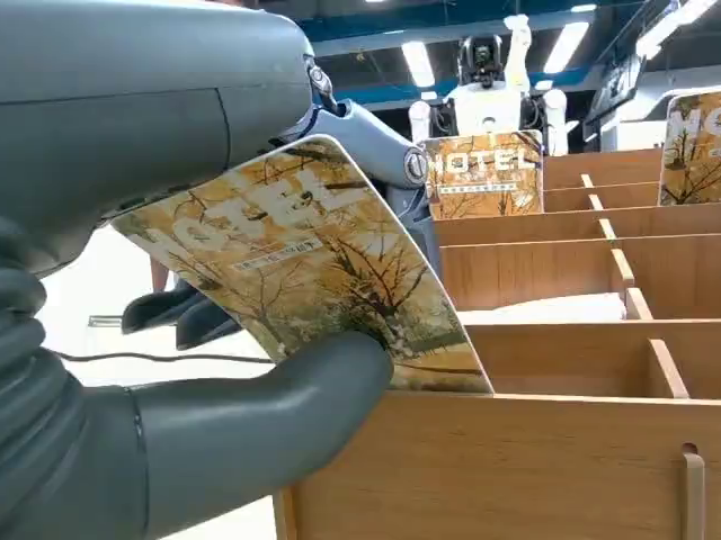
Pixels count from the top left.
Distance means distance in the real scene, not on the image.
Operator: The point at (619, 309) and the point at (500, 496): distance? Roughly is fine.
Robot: I get 7 centimeters.
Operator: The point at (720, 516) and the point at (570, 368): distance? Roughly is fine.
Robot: I get 5 centimeters.
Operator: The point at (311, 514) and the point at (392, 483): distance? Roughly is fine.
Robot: I get 3 centimeters.
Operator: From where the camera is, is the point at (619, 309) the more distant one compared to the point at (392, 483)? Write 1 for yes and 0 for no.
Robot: 1
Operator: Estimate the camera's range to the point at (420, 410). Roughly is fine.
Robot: 12 centimeters.
